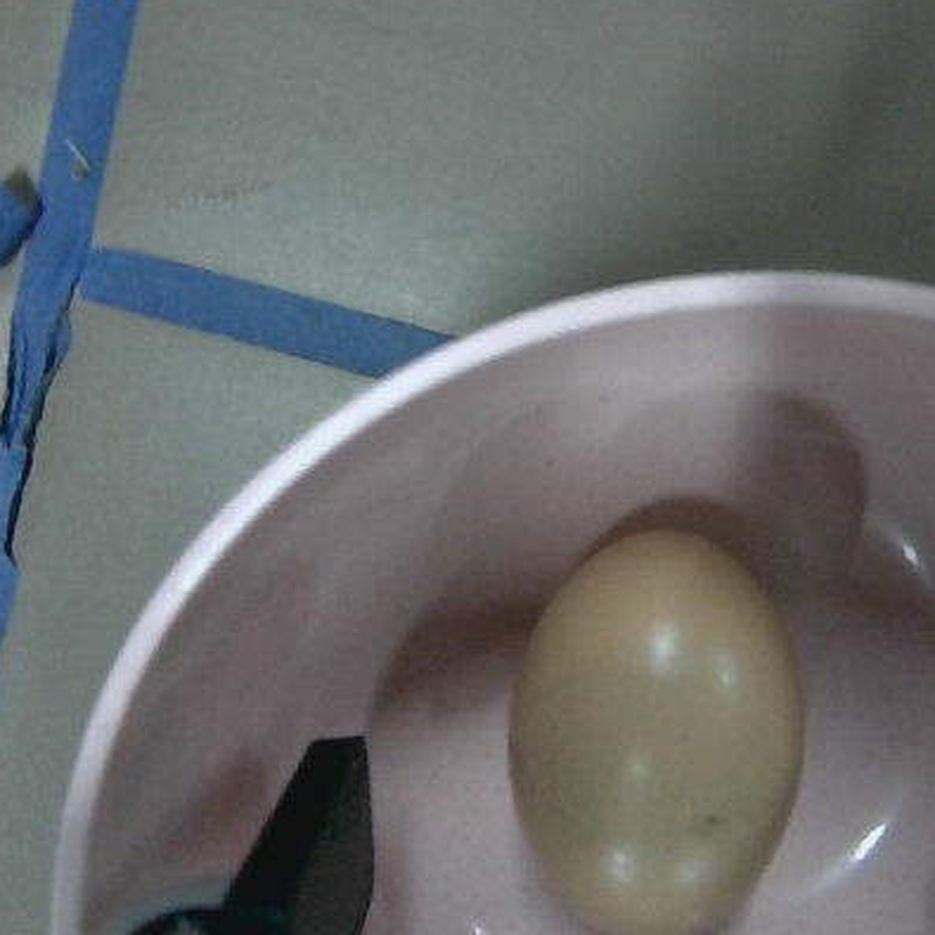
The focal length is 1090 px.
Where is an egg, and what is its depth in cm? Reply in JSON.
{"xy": [659, 699], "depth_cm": 15.0}
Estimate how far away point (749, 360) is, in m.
0.146
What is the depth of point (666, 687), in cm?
15.0
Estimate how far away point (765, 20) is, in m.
0.172
